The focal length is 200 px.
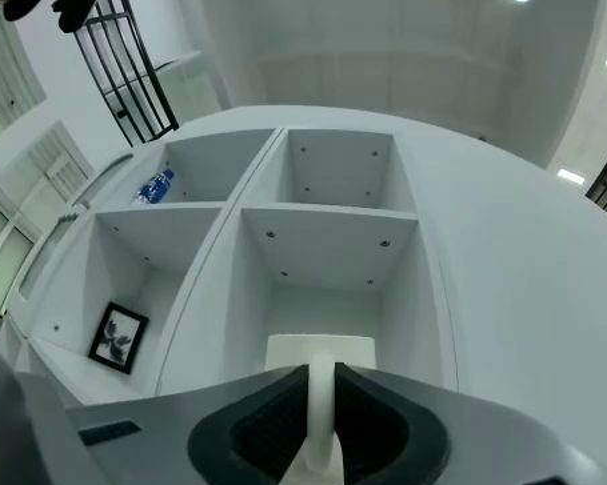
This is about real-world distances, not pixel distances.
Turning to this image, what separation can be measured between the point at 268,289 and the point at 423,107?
14.841ft

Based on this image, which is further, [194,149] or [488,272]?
[194,149]

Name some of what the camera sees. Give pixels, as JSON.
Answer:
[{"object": "cup", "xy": [320, 355]}]

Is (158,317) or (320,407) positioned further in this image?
(158,317)

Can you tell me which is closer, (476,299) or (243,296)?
(243,296)

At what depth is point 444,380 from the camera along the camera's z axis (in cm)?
13.1

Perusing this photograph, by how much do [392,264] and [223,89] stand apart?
4.254 m

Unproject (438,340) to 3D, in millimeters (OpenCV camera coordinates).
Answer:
(133, 95, 159)

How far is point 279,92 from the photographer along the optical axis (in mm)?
3633

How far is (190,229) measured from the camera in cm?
37.2

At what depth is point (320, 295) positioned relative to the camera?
0.452 metres

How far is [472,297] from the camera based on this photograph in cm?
36.9

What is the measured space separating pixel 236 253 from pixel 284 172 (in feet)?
0.906

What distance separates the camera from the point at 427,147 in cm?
88.3

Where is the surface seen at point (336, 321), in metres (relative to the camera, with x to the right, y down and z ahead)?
(0.071, 0.171, 0.409)

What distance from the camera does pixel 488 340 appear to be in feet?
0.979

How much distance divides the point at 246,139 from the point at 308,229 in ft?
1.274

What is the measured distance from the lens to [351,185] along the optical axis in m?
0.578
